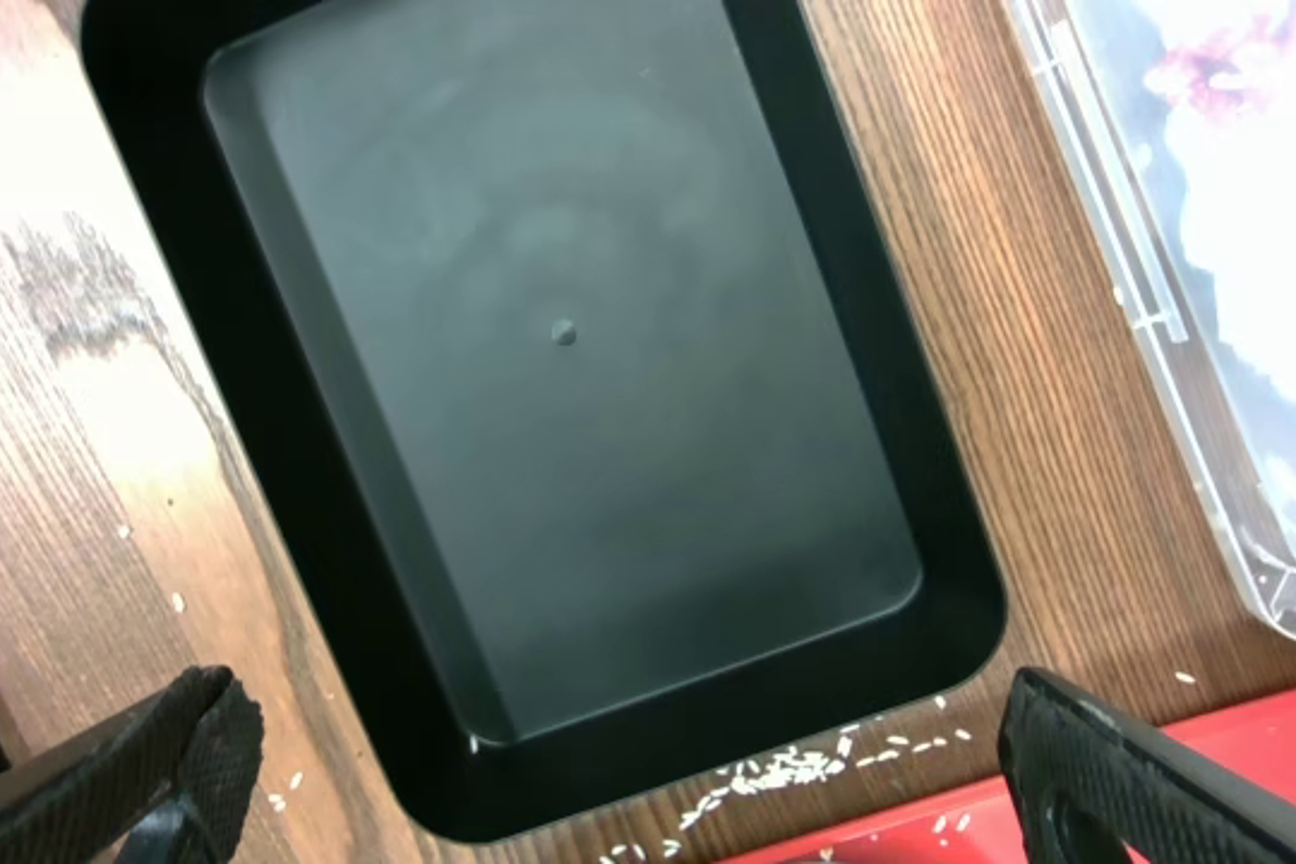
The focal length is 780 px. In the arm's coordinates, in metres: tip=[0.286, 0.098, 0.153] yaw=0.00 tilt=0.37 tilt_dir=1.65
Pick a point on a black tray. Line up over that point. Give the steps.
Black tray: pixel (510, 205)
Going straight down, the gripper lands at: (642, 494)
Error right in the picture: about -0.043 m
Error up in the picture: about 0.094 m
Picture right, in the arm's axes = (cos(yaw), sin(yaw)) = (cos(0.00), sin(0.00)) = (1.000, 0.000)
Picture up, in the arm's axes = (-sin(yaw), cos(yaw)) = (0.000, 1.000)
Move = error right * picture right + error up * picture up = -0.043 * (1.000, 0.000) + 0.094 * (0.000, 1.000) = (-0.043, 0.094) m
New position = tip + move = (0.286, 0.098) + (-0.043, 0.094) = (0.243, 0.192) m
Length of the move = sqrt((-0.043)^2 + 0.094^2) = 0.103 m
Already lined up (within 0.02 m)? 0.103 >= 0.02, so no
